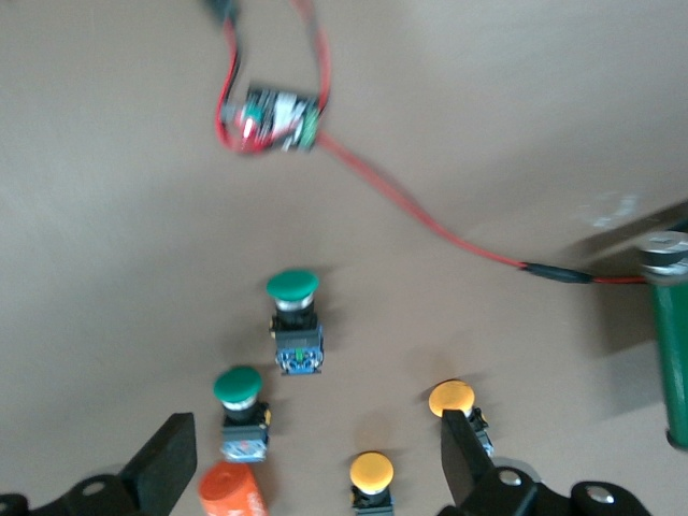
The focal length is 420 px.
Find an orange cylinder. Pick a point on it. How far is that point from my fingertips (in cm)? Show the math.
Where the fingertips would meet: at (321, 420), depth ~ 16.4 cm
Orange cylinder: at (231, 491), depth ~ 35.5 cm
Forward = object depth - fingertip depth = 35.5 - 16.4 = 19.1 cm
Right of the fingertips ~ -8.9 cm
Down from the fingertips ~ 13.4 cm
Total distance = sqrt(forward**2 + right**2 + down**2) = sqrt(19.1**2 + (-8.9)**2 + 13.4**2) = 25.0 cm
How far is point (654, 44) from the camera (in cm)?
28.3
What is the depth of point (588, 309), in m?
0.349
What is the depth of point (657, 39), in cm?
28.2
